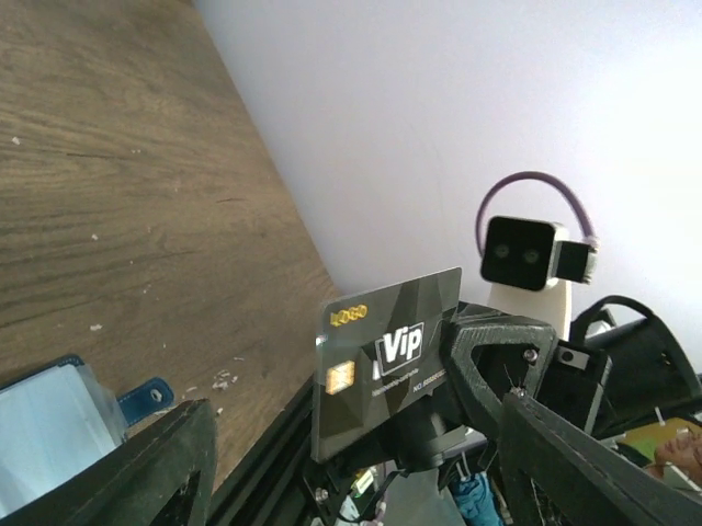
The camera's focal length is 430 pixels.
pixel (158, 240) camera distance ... 41 cm
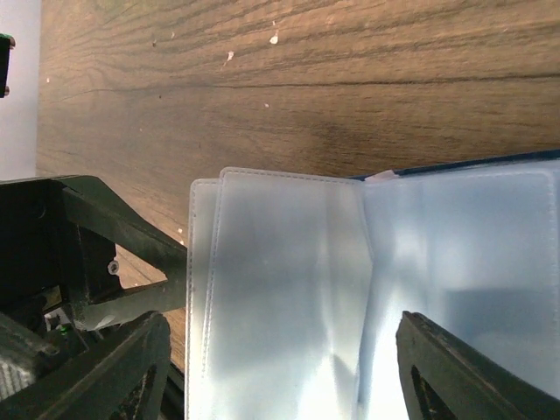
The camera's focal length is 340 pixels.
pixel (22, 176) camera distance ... 54 cm
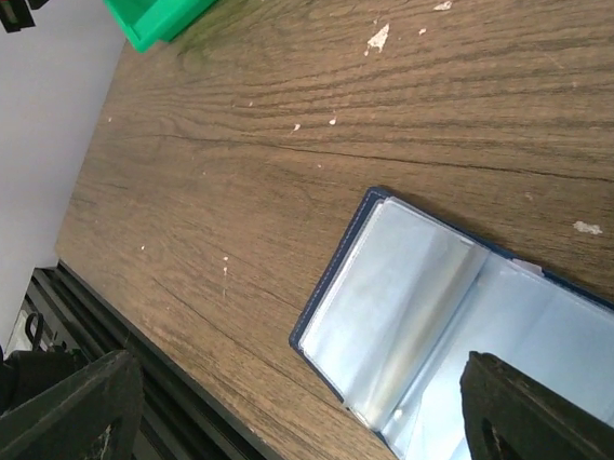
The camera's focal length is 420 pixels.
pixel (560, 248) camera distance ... 17 cm
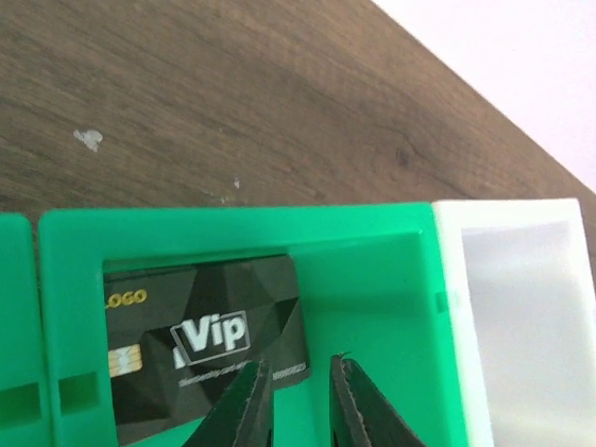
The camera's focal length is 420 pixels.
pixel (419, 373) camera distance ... 15 cm
